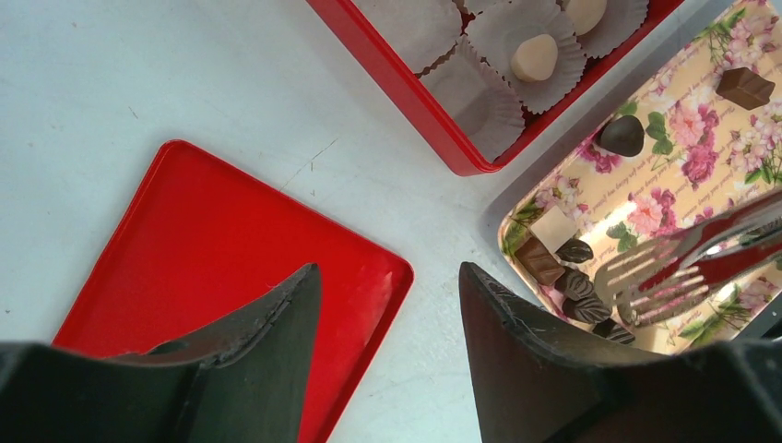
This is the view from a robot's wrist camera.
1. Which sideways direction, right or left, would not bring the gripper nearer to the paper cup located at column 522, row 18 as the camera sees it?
left
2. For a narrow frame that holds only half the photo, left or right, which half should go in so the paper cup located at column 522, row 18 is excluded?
left
